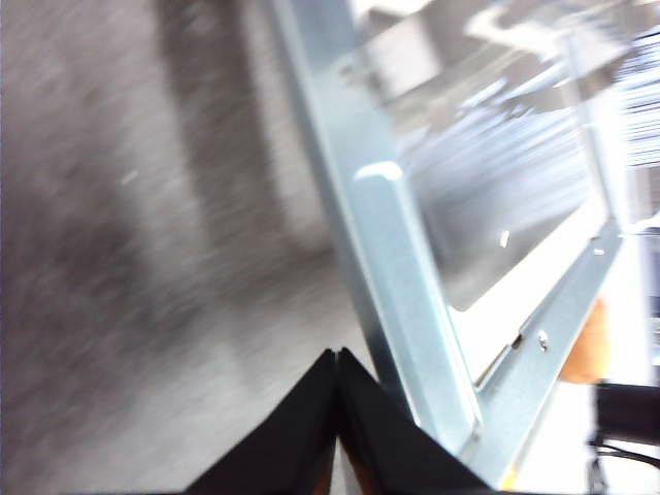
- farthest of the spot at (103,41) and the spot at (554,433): The spot at (554,433)
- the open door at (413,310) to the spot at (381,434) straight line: 5.2 cm
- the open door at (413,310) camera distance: 12.7 cm
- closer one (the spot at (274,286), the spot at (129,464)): The spot at (129,464)
